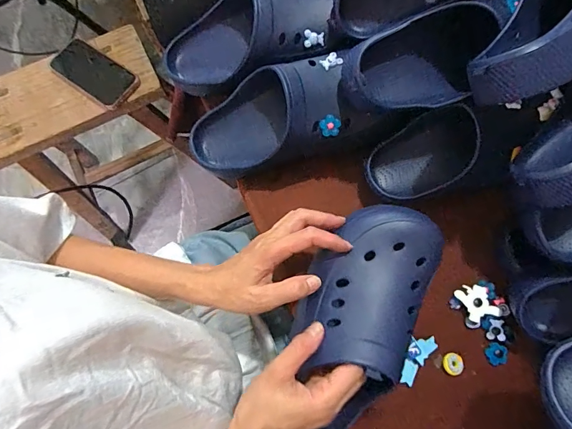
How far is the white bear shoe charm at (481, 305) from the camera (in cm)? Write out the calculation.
Edges: (451, 307), (496, 293)
Real size ≈ 5.8 cm
Size in pixels = √((496 − 451)² + (307 − 293)²) = 47 px
Focal length ≈ 390 px
Depth = focal length × real size ÷ size in pixels = 390 × 5.8 ÷ 47 = 48.1 cm
